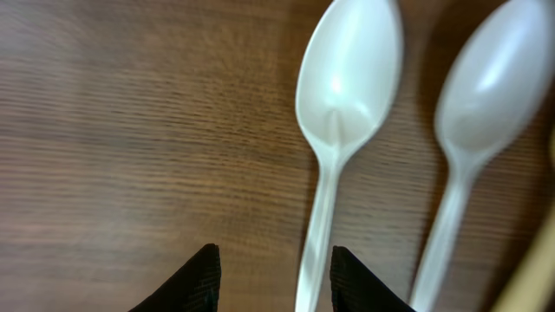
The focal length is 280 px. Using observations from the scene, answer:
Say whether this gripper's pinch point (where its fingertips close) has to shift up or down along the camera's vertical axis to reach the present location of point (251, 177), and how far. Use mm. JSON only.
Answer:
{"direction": "up", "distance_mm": 25}

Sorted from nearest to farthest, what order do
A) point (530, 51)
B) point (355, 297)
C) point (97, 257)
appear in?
point (355, 297) → point (530, 51) → point (97, 257)

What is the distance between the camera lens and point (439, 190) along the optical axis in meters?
0.13

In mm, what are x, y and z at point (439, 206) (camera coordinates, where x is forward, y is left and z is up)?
(135, -79, -25)

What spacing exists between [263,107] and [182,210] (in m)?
0.06

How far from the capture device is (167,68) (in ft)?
0.36

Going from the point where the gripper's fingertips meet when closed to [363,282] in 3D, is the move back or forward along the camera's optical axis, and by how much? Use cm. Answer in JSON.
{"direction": "back", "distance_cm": 2.8}

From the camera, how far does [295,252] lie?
0.456 ft

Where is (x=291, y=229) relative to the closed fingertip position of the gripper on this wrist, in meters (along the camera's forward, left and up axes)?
(0.040, -0.008, -0.001)

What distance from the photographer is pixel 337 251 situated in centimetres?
8.7

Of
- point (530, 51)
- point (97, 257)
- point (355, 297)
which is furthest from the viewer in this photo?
point (97, 257)

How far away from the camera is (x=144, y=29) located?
0.348 ft

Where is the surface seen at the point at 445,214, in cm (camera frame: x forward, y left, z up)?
(13.6, -8.3, -2.9)

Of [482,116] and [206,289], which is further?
[482,116]

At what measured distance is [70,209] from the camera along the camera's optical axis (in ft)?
0.41

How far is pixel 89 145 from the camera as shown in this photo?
11.8 centimetres

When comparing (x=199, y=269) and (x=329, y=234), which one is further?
(x=329, y=234)

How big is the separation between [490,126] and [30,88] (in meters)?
0.19

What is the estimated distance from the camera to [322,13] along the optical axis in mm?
107

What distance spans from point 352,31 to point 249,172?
69mm

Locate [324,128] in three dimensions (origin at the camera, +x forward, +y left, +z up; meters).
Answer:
(0.111, -0.020, 0.010)

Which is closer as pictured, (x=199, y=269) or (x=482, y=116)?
(x=199, y=269)

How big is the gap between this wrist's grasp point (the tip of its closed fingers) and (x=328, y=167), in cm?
4.6

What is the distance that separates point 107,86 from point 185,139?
0.119 feet

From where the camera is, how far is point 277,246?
0.14 m

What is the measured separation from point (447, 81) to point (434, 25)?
23 mm

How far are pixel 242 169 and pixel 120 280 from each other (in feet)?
0.28
